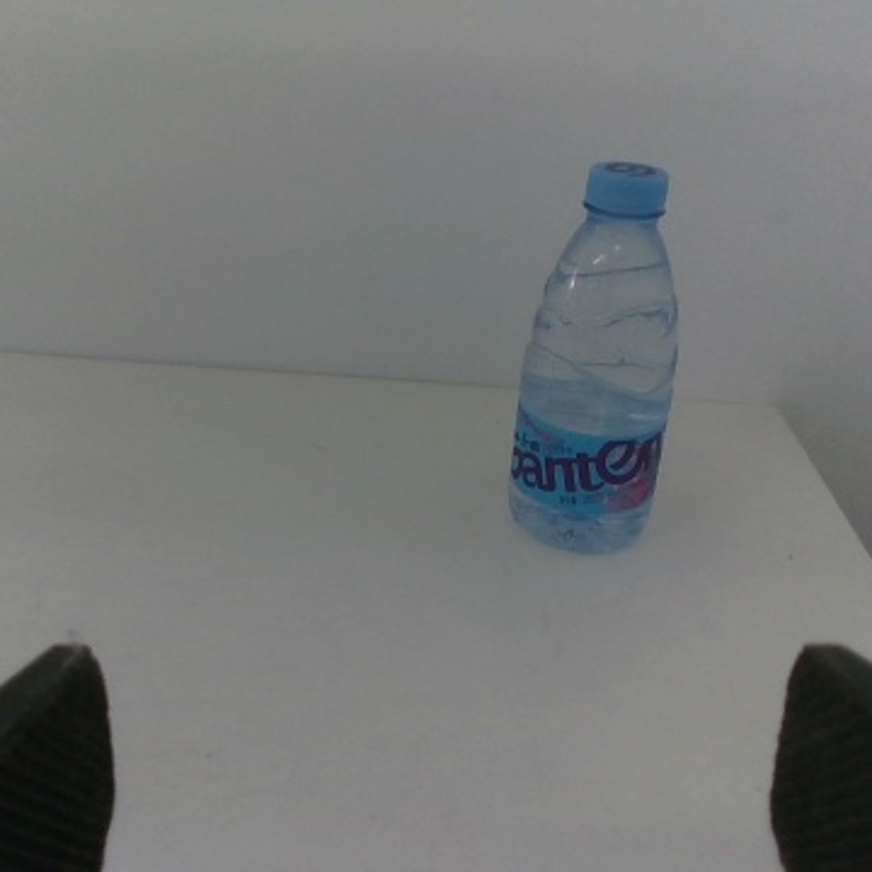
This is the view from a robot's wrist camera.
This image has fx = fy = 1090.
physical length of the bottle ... 16.6 cm
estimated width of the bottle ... 6.1 cm
